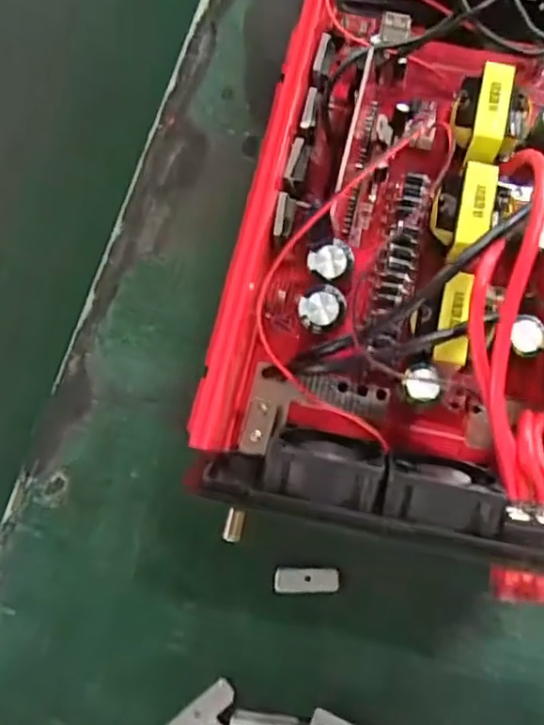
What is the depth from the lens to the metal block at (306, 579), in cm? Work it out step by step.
Opposite edges: (273, 581), (340, 581)
Actual size across the line of sight: about 2.6 cm
Size in the image = 340 - 273 = 67 px
Focal length: about 680 px
Depth = focal length * actual size / size in the image = 680 * 2.6 / 67 = 26.4 cm
